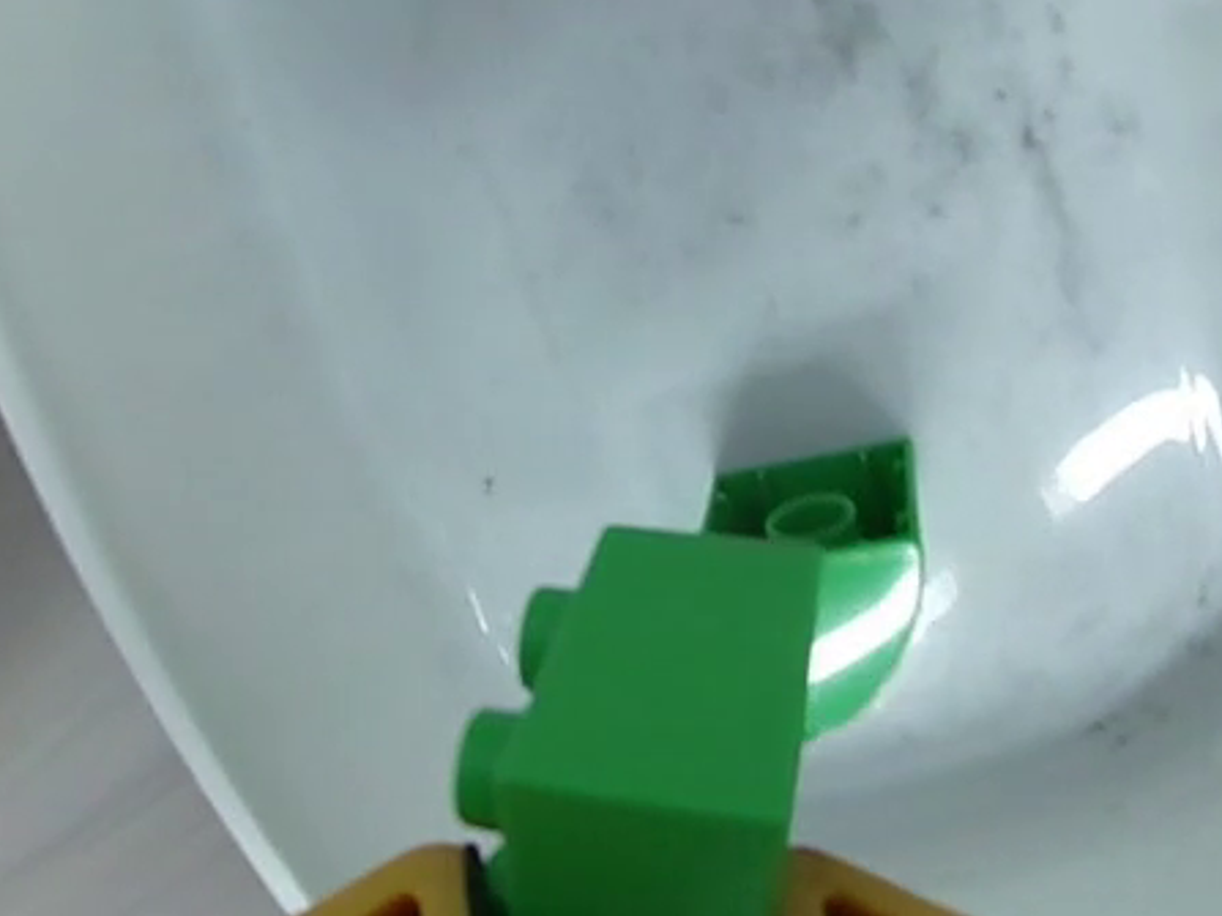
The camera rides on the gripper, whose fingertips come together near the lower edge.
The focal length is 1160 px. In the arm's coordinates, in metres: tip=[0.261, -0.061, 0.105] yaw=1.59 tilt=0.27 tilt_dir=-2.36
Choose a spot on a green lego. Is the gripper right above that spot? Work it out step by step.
Green lego: pixel (652, 780)
Where the gripper would land: (667, 910)
Error right in the image ≈ 0.002 m
Error up in the image ≈ 0.028 m
Image right, in the arm's axes = (cos(yaw), sin(yaw)) = (cos(1.59), sin(1.59)) = (-0.019, 1.000)
Image up, in the arm's axes = (-sin(yaw), cos(yaw)) = (-1.000, -0.019)
Move = error right × image right + error up × image up = 0.002 × (-0.019, 1.000) + 0.028 × (-1.000, -0.019) = (-0.028, 0.001) m
Goal = tip + move = (0.261, -0.061) + (-0.028, 0.001) = (0.233, -0.060) m
Distance to move = √((-0.028)² + 0.001²) = 0.028 m
Lined up (within 0.02 m)? 0.028 ≥ 0.02, so no
